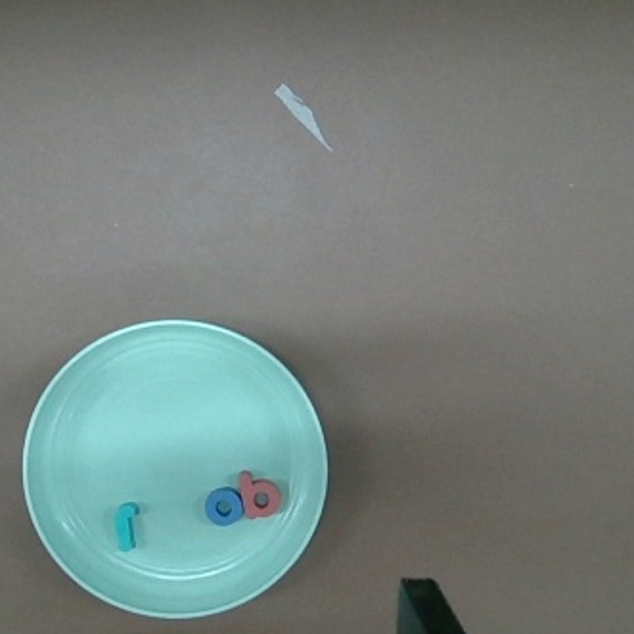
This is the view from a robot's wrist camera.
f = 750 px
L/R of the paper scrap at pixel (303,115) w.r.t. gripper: right
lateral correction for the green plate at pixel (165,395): left by 3 cm
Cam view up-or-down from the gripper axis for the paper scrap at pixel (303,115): up
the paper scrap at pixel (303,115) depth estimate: 49 cm
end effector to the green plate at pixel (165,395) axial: 33 cm
